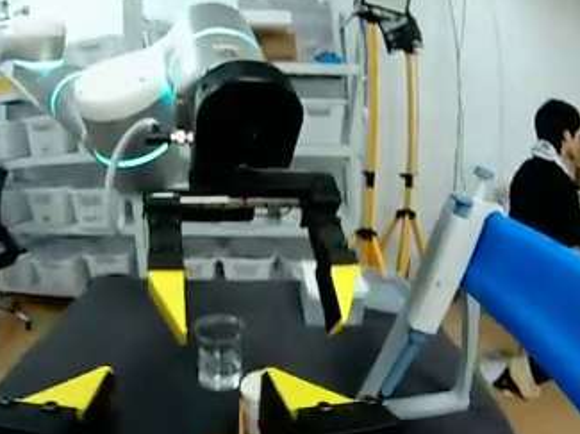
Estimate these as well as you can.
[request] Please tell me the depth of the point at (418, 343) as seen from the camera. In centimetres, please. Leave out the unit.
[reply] 31.3
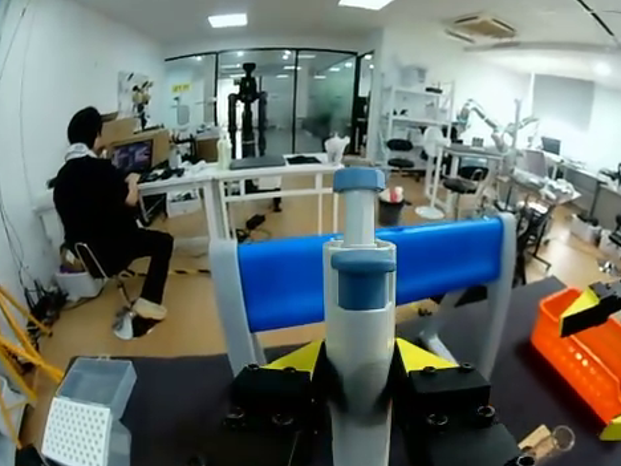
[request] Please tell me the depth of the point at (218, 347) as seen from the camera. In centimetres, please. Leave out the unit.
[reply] 136.7
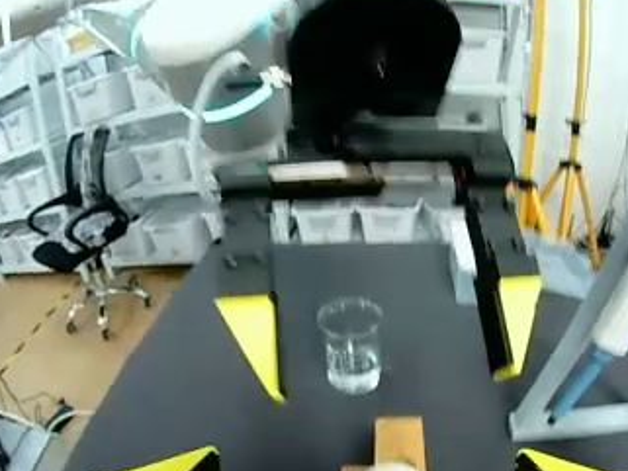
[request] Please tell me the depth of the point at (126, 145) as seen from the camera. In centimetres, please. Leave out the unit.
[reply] 215.3
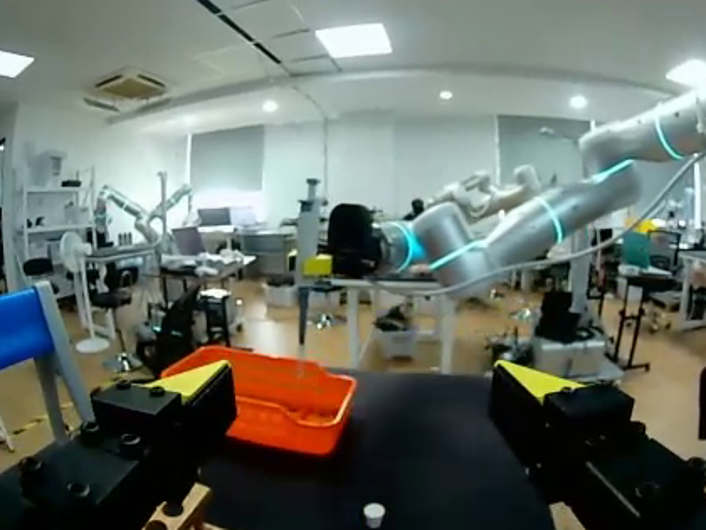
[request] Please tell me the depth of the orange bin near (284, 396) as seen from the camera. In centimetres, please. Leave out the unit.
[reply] 59.4
